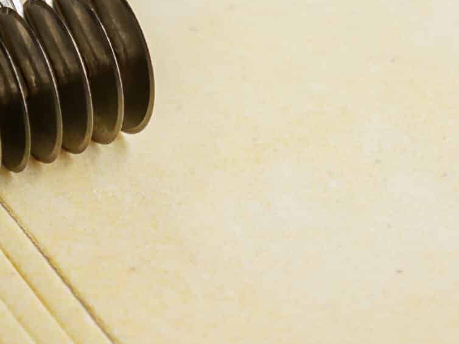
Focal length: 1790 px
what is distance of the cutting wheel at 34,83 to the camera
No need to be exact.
Approximately 0.55 m.

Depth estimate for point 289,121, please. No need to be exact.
Approximately 0.60 m.

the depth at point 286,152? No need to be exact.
Approximately 0.59 m.

